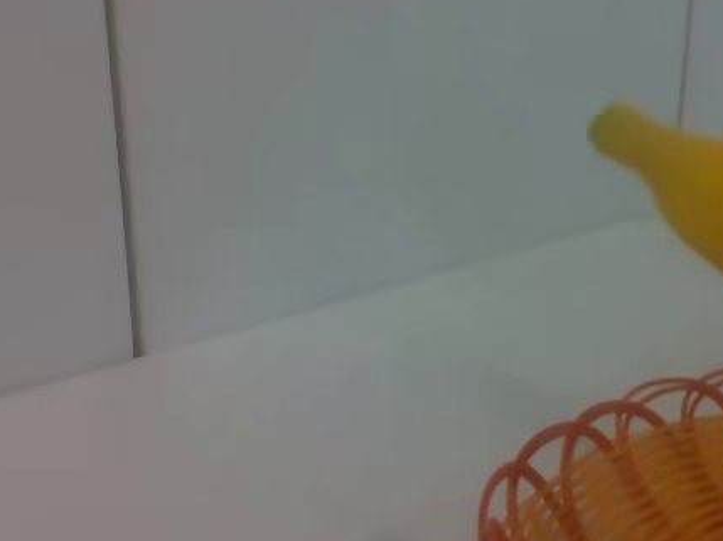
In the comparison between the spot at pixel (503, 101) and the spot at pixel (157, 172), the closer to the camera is the spot at pixel (157, 172).
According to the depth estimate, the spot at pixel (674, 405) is 42.9 centimeters from the camera.
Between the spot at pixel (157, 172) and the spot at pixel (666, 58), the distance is 35.1 centimeters.
